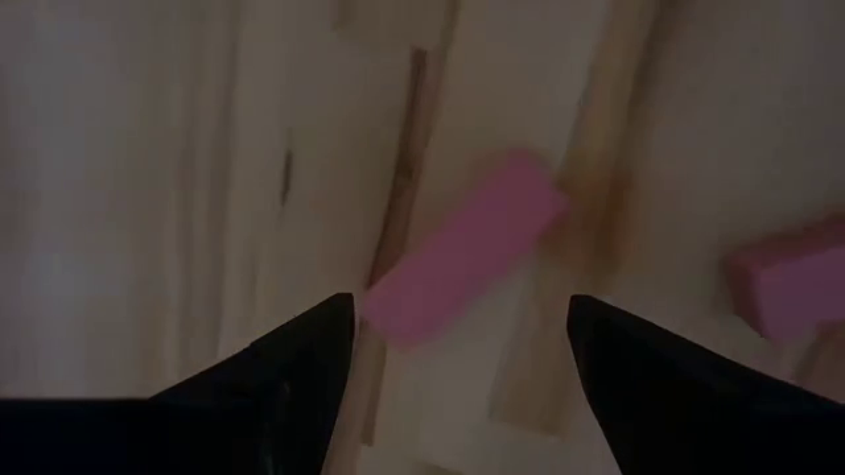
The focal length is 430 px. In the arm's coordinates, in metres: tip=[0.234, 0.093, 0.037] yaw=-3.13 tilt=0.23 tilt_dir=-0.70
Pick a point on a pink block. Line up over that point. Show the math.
Pink block: pixel (485, 236)
Spot straight below the gripper: (476, 268)
Error right in the image ≈ 0.003 m
Error up in the image ≈ 0.012 m
Image right, in the arm's axes = (cos(yaw), sin(yaw)) = (cos(-3.13), sin(-3.13)) = (-1.000, -0.012)
Image up, in the arm's axes = (-sin(yaw), cos(yaw)) = (0.012, -1.000)
Move = error right · image right + error up · image up = 0.003 · (-1.000, -0.012) + 0.012 · (0.012, -1.000) = (-0.003, -0.012) m
Target = tip + move = (0.234, 0.093) + (-0.003, -0.012) = (0.231, 0.081) m
Distance to move = √((-0.003)² + (-0.012)²) = 0.012 m
Lined up to begin with (within 0.02 m)? 0.012 < 0.02, so yes
